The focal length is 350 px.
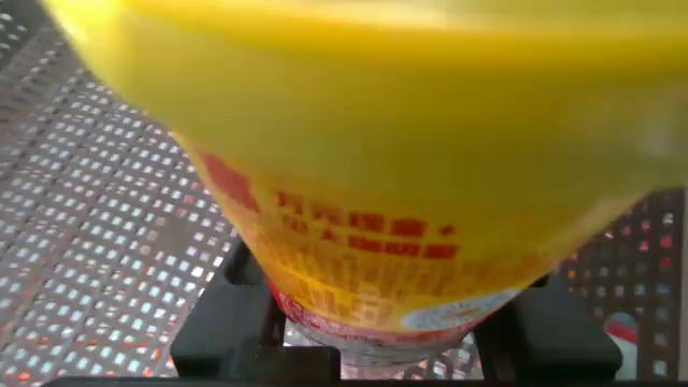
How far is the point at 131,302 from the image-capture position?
0.790 ft

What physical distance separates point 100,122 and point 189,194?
10.3cm

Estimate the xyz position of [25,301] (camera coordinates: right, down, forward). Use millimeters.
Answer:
(-220, 74, 242)

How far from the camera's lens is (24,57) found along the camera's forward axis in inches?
12.13

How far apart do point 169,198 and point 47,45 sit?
19.2cm

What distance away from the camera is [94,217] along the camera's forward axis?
260 mm

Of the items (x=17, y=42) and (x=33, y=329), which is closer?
(x=33, y=329)

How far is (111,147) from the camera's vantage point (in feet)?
0.911

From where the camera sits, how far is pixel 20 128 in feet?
0.944

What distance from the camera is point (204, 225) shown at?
0.255 m

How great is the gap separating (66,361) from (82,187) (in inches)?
4.83

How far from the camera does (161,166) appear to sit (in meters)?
0.272

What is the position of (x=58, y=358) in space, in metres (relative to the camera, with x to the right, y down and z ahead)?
(-0.185, 0.106, 0.228)

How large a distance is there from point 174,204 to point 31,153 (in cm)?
13.1

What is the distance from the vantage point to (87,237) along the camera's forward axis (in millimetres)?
256

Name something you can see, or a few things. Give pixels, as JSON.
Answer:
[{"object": "can", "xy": [366, 173]}, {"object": "basket mesh", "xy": [96, 215]}]
